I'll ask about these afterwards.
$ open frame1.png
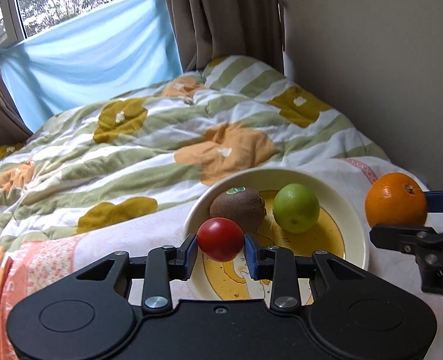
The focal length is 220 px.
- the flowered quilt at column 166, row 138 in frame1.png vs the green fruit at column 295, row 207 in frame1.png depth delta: 47.4 cm.
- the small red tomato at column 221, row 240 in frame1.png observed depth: 13.5 cm.
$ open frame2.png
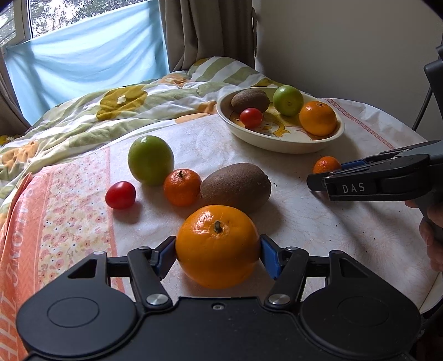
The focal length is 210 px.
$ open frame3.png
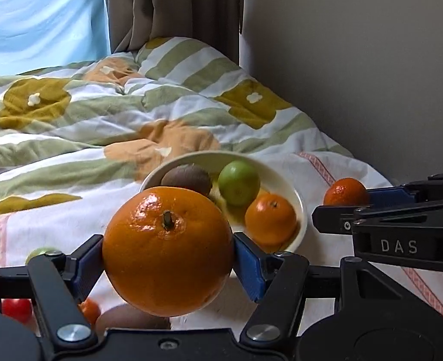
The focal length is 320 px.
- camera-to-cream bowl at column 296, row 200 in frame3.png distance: 38.9 cm.
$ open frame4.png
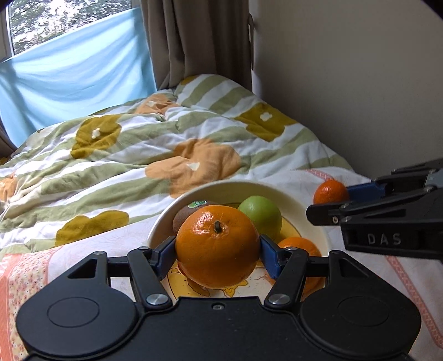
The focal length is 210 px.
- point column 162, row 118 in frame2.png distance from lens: 72.5 cm.
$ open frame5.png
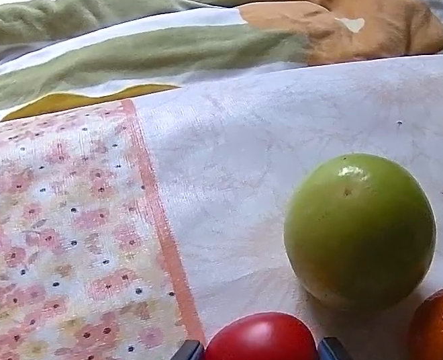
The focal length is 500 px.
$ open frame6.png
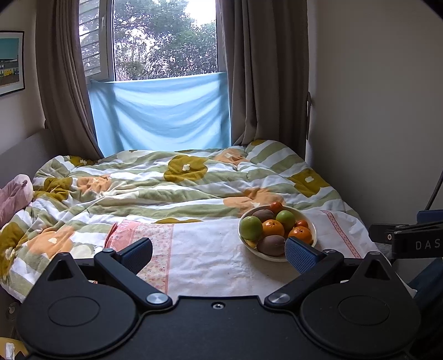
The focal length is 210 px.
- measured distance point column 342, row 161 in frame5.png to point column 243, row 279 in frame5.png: 5.9 cm.
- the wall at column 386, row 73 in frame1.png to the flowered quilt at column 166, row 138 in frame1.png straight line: 83.6 cm.
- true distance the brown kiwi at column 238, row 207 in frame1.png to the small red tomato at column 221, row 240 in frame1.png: 9.7 cm.
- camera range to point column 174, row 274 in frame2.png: 15.9 cm.
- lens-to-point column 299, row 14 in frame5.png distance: 61.6 cm.
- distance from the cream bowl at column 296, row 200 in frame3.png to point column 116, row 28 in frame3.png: 117.6 cm.
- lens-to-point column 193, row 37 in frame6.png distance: 127.5 cm.
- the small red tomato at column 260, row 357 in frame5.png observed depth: 13.4 cm.
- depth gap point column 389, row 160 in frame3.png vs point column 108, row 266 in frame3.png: 78.6 cm.
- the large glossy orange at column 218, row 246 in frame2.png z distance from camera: 11.8 cm.
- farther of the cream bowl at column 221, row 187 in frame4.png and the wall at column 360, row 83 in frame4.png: The wall.
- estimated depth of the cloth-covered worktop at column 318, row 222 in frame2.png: 18.6 cm.
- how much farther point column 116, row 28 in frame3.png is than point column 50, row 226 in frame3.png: 84.7 cm.
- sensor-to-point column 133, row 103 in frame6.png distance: 146.3 cm.
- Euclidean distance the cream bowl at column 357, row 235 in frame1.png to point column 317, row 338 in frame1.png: 20.0 cm.
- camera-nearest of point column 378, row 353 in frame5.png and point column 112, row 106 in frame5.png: Point column 378, row 353 in frame5.png.
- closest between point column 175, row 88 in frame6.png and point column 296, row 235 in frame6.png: Point column 296, row 235 in frame6.png.
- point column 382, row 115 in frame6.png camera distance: 71.4 cm.
